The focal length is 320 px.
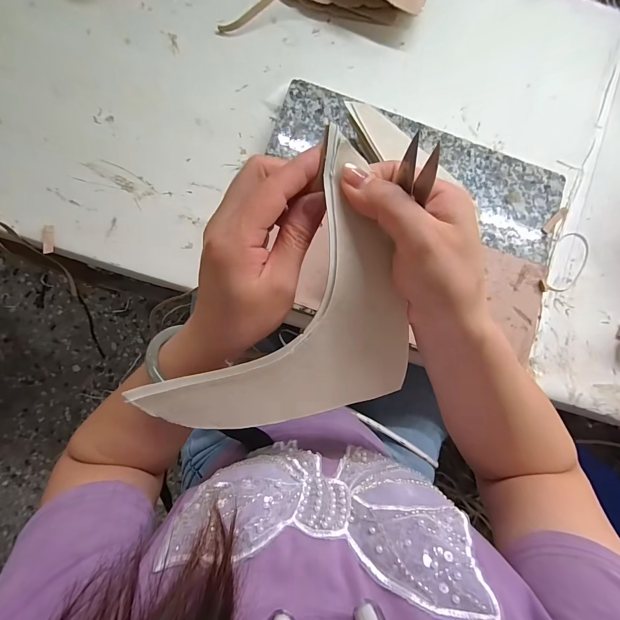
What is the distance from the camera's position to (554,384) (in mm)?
411

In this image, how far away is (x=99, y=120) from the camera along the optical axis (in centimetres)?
40.1

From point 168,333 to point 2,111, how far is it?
1.282 feet

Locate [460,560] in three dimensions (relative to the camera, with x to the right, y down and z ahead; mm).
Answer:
(88, 147, 187)

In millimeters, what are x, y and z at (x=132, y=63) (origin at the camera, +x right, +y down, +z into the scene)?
(-230, -321, 415)

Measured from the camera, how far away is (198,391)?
204 millimetres

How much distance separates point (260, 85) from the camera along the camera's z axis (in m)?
0.425

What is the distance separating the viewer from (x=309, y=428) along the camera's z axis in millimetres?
398

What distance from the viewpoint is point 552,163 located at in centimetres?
44.5

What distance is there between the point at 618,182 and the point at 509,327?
0.284 metres

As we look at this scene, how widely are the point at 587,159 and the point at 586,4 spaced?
0.262m

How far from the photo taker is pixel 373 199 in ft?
0.560

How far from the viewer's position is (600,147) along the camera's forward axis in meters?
0.456

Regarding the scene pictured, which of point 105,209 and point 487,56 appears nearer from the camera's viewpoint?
point 105,209

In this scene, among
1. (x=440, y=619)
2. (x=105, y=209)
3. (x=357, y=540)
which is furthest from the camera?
(x=105, y=209)

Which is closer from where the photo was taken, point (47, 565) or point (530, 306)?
point (47, 565)

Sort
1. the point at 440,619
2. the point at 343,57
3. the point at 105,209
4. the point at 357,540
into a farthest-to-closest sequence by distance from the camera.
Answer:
the point at 343,57
the point at 105,209
the point at 357,540
the point at 440,619

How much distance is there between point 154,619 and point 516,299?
1.430 ft

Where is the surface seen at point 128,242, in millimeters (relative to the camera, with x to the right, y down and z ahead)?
(-219, -82, 385)

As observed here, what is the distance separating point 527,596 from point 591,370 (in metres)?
0.345

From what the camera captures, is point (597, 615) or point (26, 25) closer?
point (597, 615)

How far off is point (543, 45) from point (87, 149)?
65.8 cm

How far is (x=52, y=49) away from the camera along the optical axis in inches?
16.09
